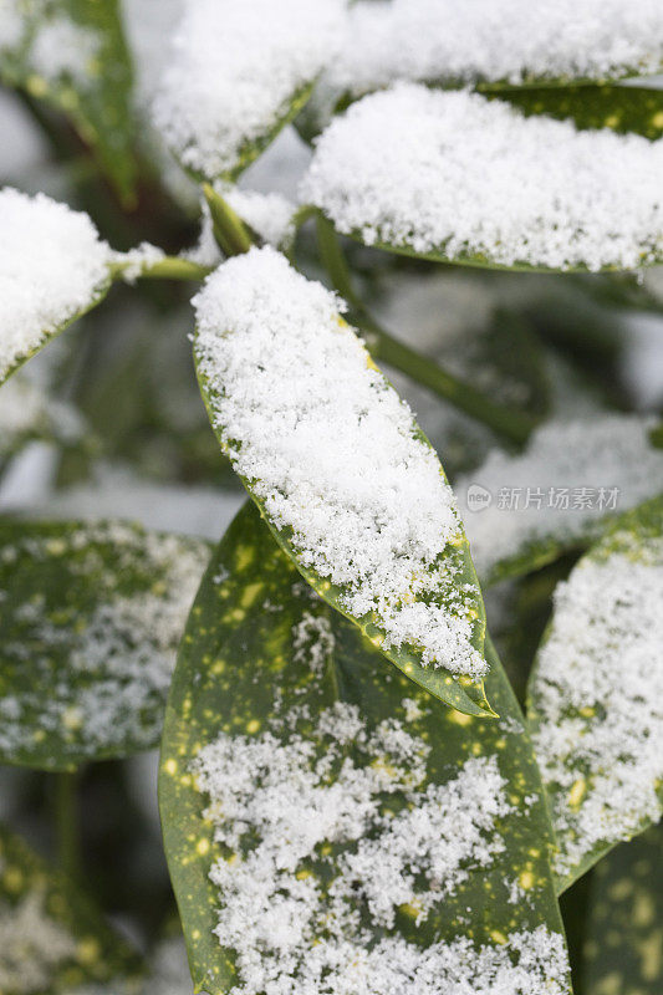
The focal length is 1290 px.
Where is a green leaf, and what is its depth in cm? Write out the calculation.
Location: (302, 549)
Endpoints: (220, 269), (478, 713)
Apparent size = sqrt((478 - 220)**2 + (713 - 269)**2) = 514 px
Real size ~ 8.5 cm
Distance = focal length * real size / apparent size = 1290 * 8.5 / 514 = 21.3 cm
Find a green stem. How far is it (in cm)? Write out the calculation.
Location: (413, 358)
Endpoints: (316, 222), (523, 443)
Apparent size = sqrt((523 - 316)**2 + (443 - 222)**2) = 303 px
Real size ~ 7.3 cm
Distance = focal length * real size / apparent size = 1290 * 7.3 / 303 = 31.1 cm
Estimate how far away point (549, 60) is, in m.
0.253
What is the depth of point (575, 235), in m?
0.239
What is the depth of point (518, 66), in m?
0.254
